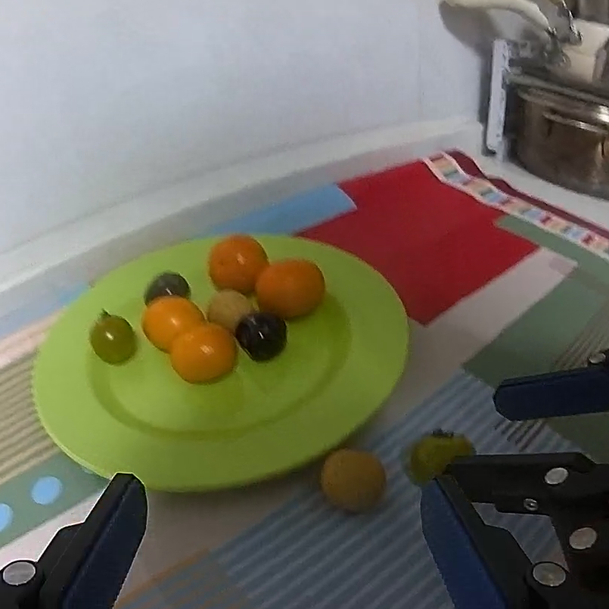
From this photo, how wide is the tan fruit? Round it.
0.03 m
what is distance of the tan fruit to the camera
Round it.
0.18 m
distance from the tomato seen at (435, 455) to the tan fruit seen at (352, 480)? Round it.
0.04 m
